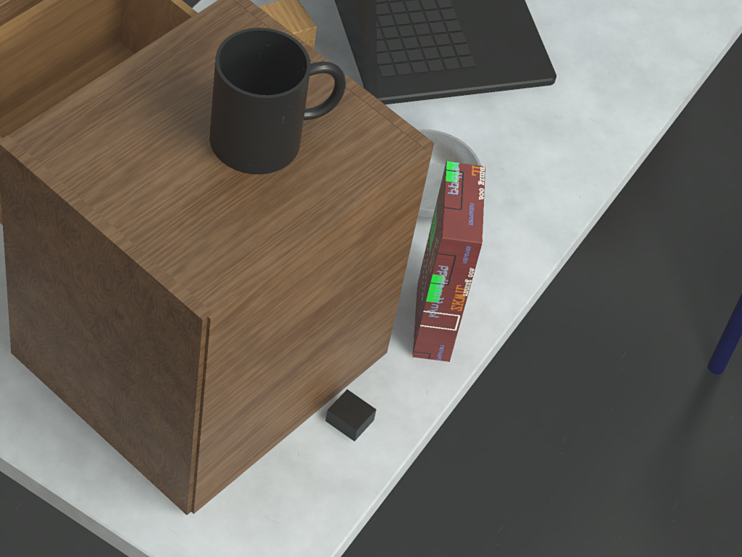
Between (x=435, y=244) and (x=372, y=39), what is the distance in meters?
0.306

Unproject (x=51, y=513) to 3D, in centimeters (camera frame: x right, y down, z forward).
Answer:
(-46.5, 34.2, 267.3)

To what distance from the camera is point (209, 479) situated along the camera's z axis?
5.532 feet

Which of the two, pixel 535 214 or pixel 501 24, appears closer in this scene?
pixel 535 214

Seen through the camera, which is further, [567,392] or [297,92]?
[567,392]

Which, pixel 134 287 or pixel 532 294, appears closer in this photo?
pixel 134 287

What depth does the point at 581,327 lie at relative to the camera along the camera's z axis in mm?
2990

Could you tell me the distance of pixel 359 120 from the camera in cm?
160.7

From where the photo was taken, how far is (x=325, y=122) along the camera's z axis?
160.0cm

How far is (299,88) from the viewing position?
4.896ft

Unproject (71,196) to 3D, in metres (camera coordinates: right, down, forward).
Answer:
(-0.248, -0.068, 1.518)

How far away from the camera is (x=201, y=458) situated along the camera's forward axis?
163.6cm

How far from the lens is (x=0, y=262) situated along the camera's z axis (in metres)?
1.857

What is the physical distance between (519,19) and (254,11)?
1.802ft

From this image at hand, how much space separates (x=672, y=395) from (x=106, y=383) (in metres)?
1.457

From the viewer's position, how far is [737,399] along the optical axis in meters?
2.942

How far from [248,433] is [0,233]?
0.377 meters
